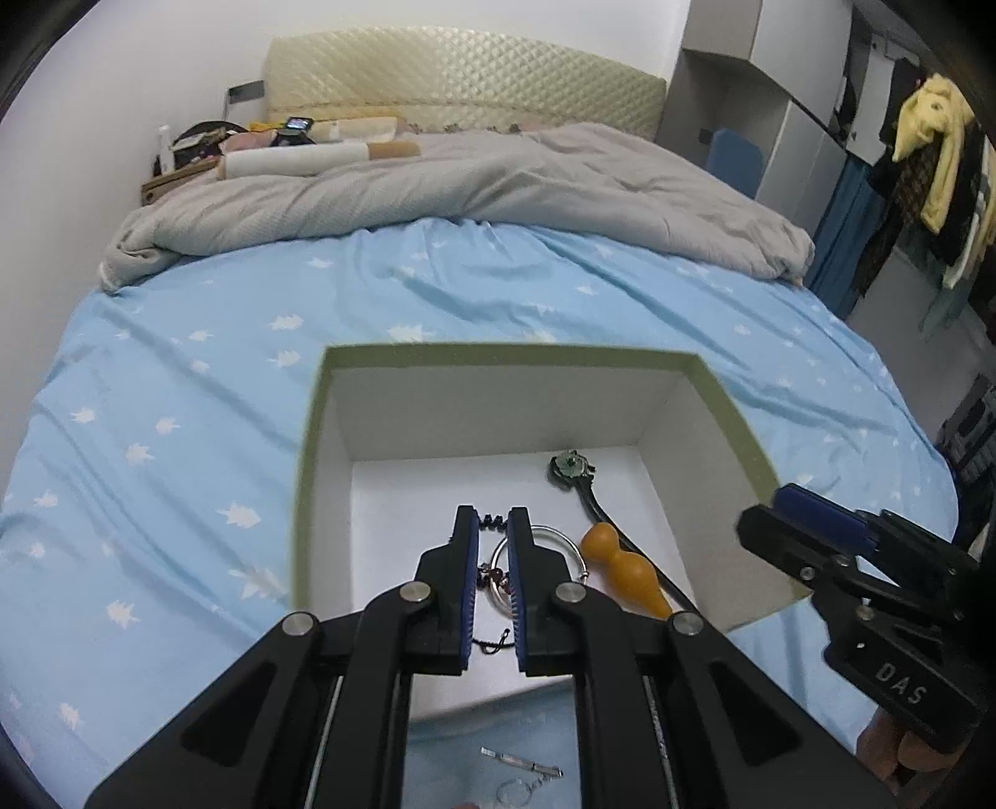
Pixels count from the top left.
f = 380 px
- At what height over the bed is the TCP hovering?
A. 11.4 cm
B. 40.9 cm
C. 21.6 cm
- A
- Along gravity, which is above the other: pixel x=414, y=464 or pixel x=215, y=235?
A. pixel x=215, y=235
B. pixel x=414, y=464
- A
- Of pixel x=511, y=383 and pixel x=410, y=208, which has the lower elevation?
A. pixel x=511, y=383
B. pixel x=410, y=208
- B
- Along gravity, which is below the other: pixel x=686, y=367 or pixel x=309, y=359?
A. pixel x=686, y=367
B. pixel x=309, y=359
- B
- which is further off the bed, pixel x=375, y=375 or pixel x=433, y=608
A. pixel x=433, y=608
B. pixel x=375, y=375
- A
